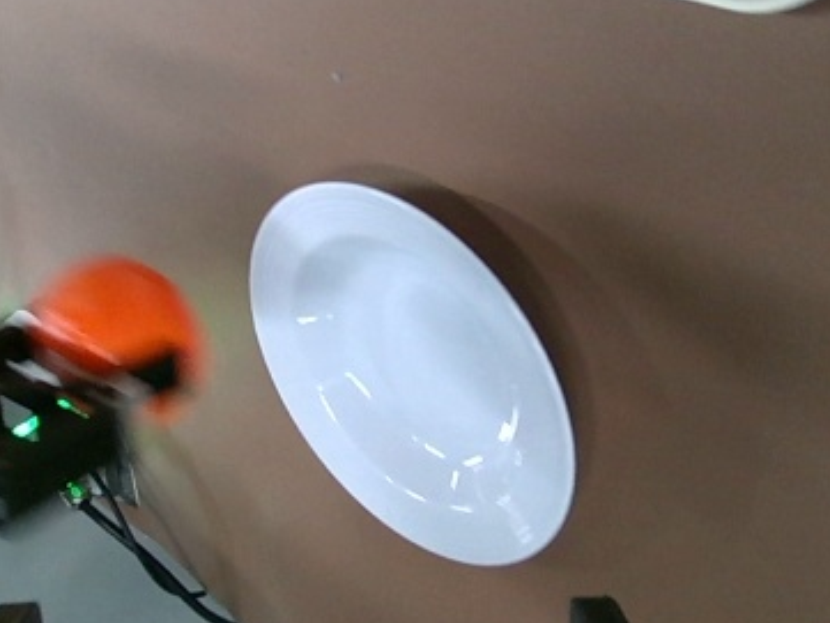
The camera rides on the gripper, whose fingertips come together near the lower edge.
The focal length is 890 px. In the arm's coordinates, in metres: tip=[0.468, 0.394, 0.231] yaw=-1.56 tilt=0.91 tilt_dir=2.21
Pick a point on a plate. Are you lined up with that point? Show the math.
Plate: at (412, 371)
Spot straight below the gripper: (822, 192)
Gap right in the image: about -0.171 m
Gap up in the image: about -0.169 m
Image right, in the arm's axes = (cos(yaw), sin(yaw)) = (cos(-1.56), sin(-1.56)) = (0.011, -1.000)
Image up, in the arm's axes = (-sin(yaw), cos(yaw)) = (1.000, 0.011)
Move = gap right * image right + gap up * image up = -0.171 * (0.011, -1.000) + (-0.169) * (1.000, 0.011) = (-0.171, 0.169) m
New position = tip + move = (0.468, 0.394) + (-0.171, 0.169) = (0.297, 0.563) m
Distance to move = sqrt((-0.171)^2 + 0.169^2) = 0.240 m
Lined up (within 0.02 m)? 0.240 >= 0.02, so no
